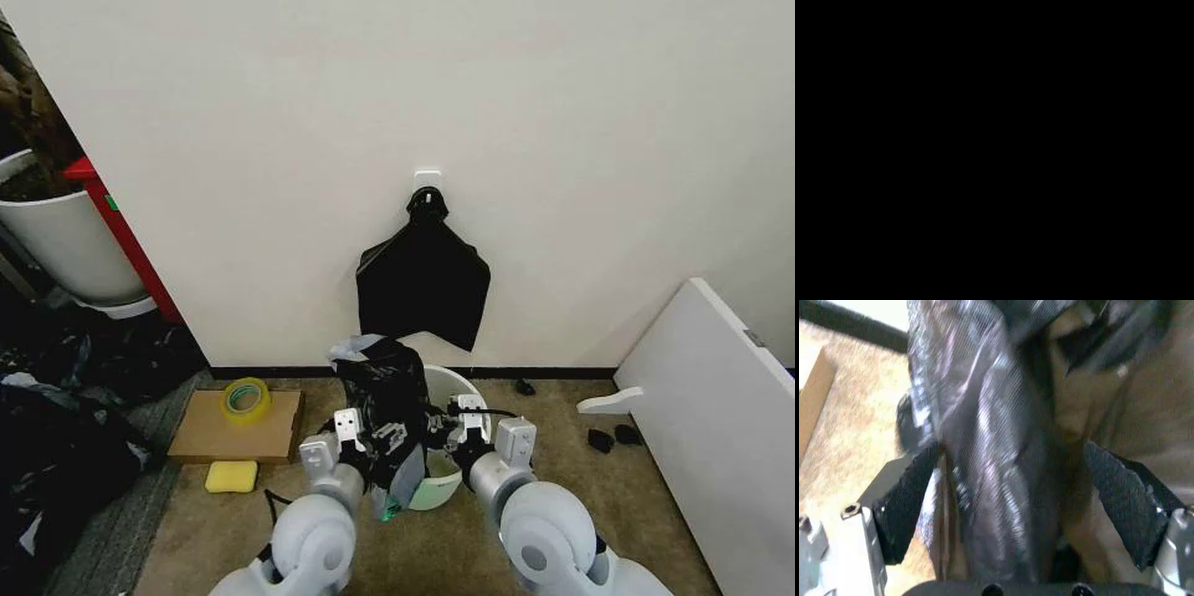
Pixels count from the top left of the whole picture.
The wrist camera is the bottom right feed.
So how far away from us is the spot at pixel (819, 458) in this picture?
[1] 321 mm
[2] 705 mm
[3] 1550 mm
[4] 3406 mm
[1] 321 mm
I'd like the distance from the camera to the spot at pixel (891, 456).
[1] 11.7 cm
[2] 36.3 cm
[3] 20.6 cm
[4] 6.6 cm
[2] 36.3 cm
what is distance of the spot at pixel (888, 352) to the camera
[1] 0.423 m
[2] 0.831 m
[1] 0.423 m
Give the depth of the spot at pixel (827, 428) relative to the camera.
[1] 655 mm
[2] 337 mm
[2] 337 mm
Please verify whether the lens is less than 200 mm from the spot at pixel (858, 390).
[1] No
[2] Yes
[1] No
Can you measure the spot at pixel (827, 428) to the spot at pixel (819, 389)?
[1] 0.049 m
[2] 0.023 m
[1] 0.049 m
